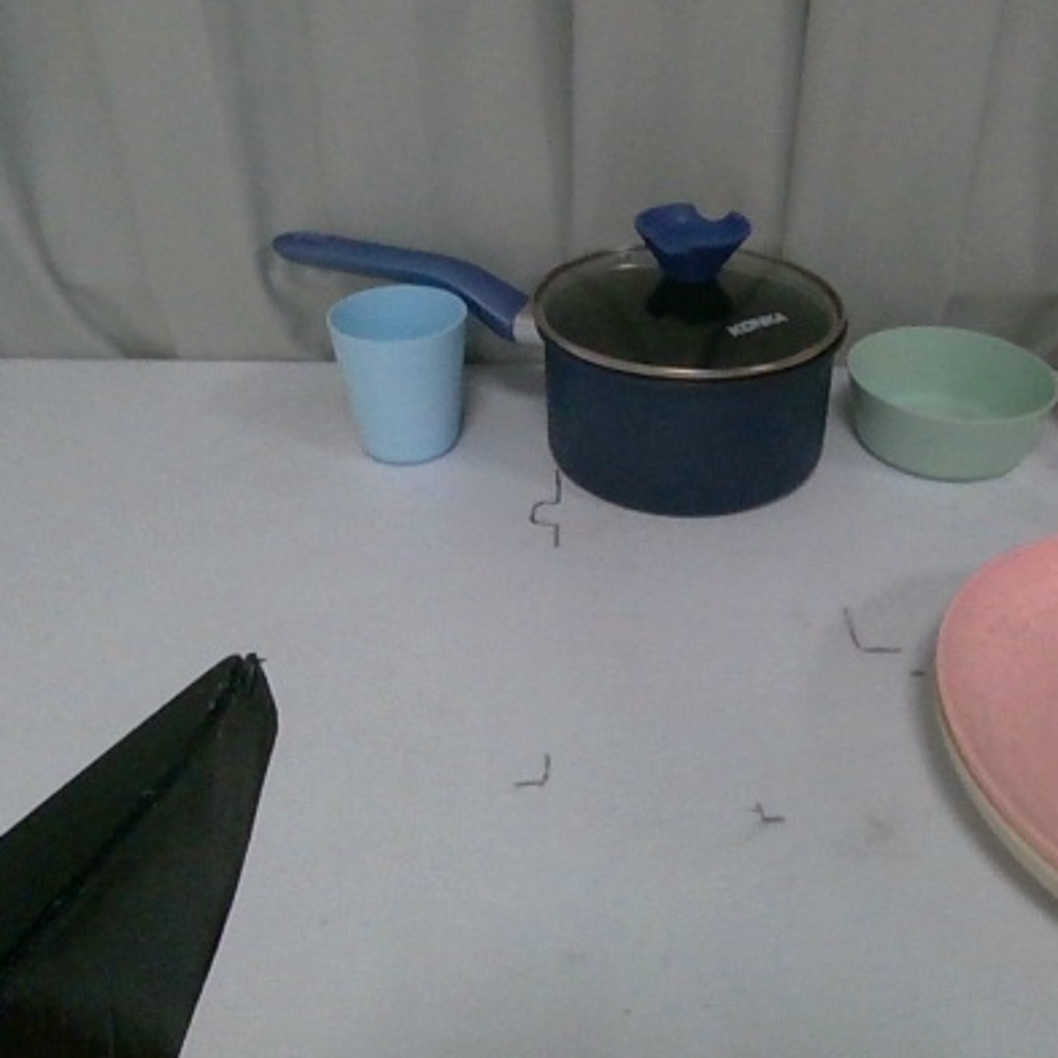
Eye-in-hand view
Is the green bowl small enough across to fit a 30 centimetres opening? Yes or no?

yes

